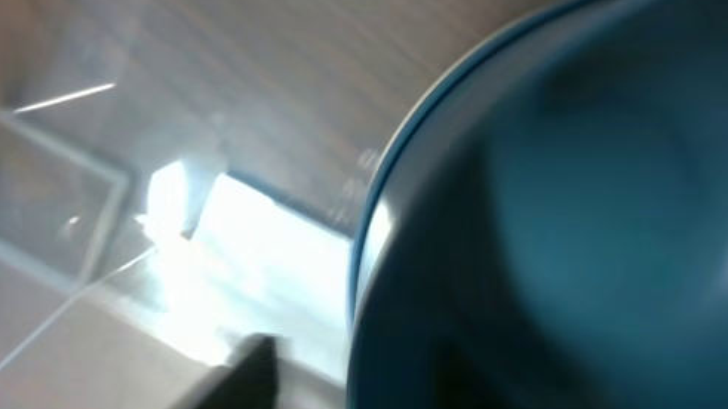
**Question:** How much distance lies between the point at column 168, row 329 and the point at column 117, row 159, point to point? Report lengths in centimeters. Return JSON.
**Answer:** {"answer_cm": 9.2}

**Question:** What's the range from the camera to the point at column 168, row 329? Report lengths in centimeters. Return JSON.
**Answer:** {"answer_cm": 25.1}

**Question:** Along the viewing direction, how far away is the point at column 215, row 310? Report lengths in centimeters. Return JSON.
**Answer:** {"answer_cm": 24.4}

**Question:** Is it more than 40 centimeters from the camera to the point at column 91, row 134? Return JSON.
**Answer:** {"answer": false}

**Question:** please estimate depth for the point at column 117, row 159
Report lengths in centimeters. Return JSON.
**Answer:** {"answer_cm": 22.7}

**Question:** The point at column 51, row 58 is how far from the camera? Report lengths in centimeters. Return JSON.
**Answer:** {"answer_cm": 21.9}

